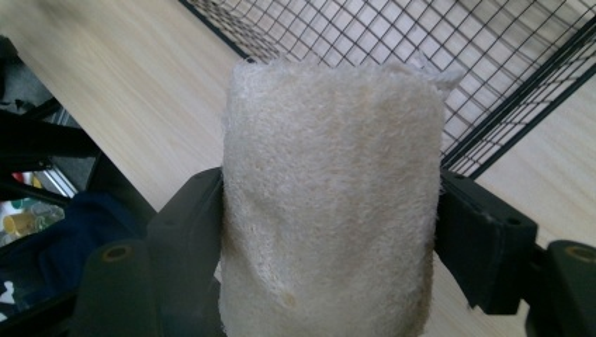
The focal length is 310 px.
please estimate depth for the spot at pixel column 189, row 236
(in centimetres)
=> 6.7
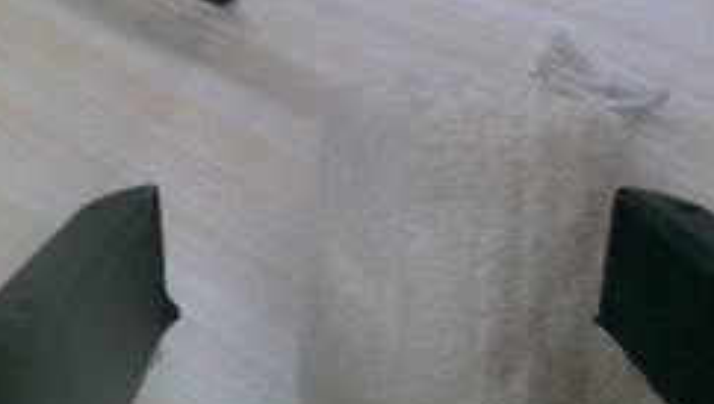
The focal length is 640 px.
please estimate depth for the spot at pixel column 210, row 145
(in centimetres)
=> 18.4
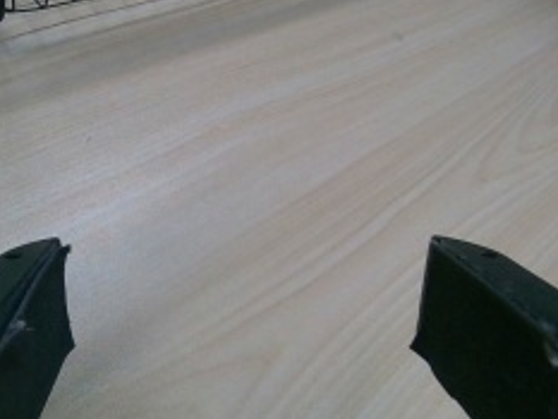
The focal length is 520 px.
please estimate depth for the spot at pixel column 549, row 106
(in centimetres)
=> 31.3
